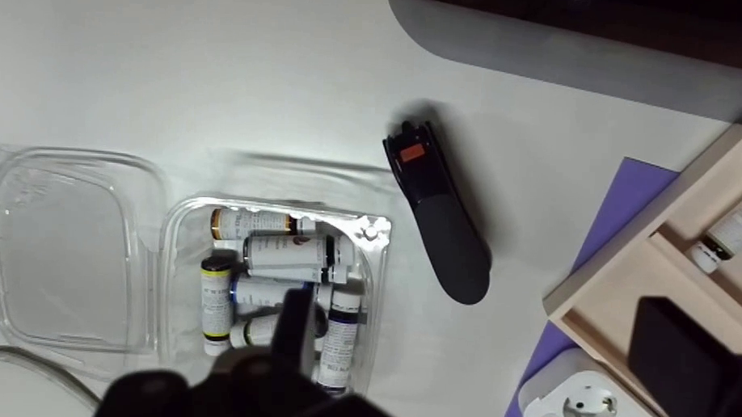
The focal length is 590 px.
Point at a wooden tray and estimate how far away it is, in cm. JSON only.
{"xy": [701, 276], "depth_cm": 42.1}
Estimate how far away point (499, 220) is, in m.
0.439
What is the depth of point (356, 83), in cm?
41.5
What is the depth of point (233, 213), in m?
0.433
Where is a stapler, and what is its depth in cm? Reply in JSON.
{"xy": [447, 223], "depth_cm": 38.4}
